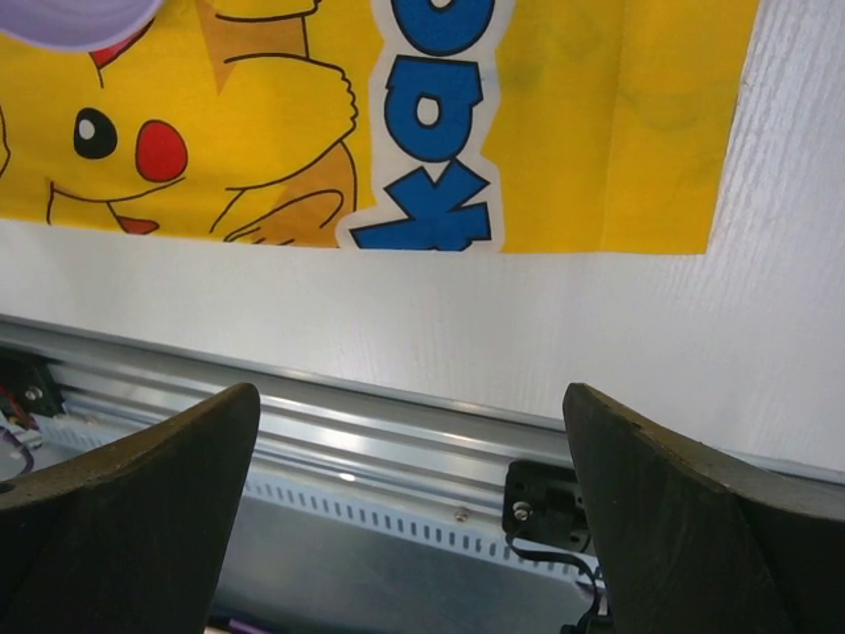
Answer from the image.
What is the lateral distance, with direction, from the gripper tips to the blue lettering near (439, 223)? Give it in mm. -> right by 13 mm
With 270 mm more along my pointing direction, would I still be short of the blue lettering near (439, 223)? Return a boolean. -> false
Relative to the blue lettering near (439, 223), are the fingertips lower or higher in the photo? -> lower
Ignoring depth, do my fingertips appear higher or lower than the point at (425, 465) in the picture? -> higher
